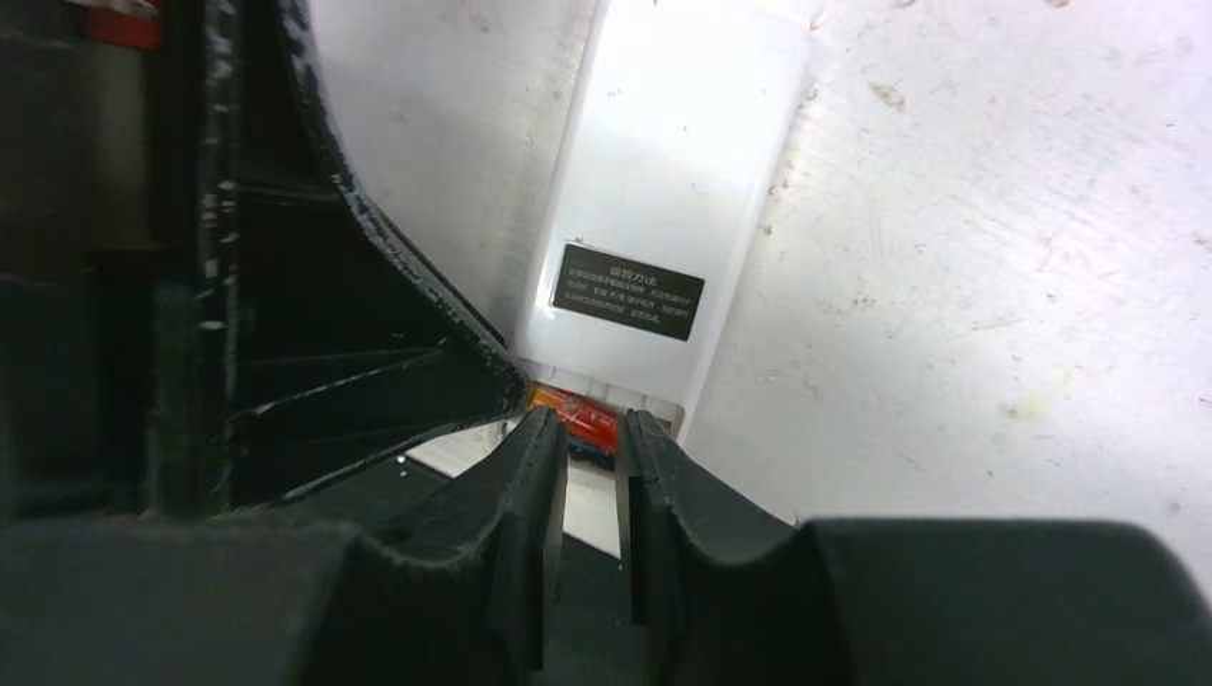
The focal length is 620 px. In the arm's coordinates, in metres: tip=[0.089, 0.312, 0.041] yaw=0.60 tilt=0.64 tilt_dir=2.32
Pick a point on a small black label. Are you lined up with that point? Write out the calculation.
Small black label: pixel (625, 292)
Spot straight below the gripper: (598, 390)
Offset right in the picture ≈ 0.006 m
Offset up in the picture ≈ 0.027 m
Picture right, in the arm's axes = (cos(yaw), sin(yaw)) = (cos(0.60), sin(0.60)) = (0.825, 0.565)
Picture up, in the arm's axes = (-sin(yaw), cos(yaw)) = (-0.565, 0.825)
Move = offset right · picture right + offset up · picture up = 0.006 · (0.825, 0.565) + 0.027 · (-0.565, 0.825) = (-0.010, 0.026) m
New position = tip + move = (0.089, 0.312) + (-0.010, 0.026) = (0.079, 0.338) m
Distance to move = √((-0.010)² + 0.026²) = 0.028 m
Lined up (within 0.02 m)? 0.028 ≥ 0.02, so no
